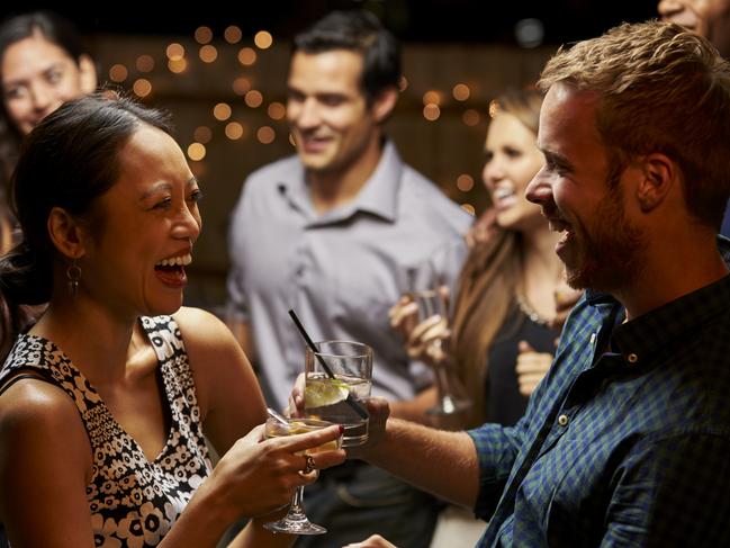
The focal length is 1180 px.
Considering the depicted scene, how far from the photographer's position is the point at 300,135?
445 cm

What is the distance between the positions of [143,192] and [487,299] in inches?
67.6

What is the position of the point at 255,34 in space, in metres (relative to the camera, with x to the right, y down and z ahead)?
(-0.51, -1.13, 5.55)

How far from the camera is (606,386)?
1.87m

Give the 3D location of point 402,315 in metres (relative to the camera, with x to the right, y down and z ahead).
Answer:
(0.11, 0.12, 3.42)

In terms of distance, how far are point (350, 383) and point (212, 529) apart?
37 centimetres

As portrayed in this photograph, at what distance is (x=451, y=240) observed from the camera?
4.31 metres

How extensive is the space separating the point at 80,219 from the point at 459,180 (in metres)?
3.51

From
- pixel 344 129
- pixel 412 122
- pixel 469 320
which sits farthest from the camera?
pixel 412 122

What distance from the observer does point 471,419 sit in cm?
343

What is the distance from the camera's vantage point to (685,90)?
177 cm

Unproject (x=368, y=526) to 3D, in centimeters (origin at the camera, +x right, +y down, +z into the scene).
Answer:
(1, 76, 357)

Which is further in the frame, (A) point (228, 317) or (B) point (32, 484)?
(A) point (228, 317)

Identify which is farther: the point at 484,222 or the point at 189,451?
the point at 484,222

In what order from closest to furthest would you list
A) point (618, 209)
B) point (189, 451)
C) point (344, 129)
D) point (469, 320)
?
point (618, 209) < point (189, 451) < point (469, 320) < point (344, 129)

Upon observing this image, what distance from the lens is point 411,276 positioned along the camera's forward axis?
4312mm

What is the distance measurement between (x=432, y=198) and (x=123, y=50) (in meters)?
1.93

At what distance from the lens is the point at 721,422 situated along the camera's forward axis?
166 centimetres

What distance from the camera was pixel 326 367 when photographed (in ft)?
6.76

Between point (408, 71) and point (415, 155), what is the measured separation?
0.39m

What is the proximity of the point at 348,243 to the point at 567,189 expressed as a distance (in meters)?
2.59

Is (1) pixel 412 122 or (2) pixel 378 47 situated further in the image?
(1) pixel 412 122

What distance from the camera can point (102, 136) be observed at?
6.61ft
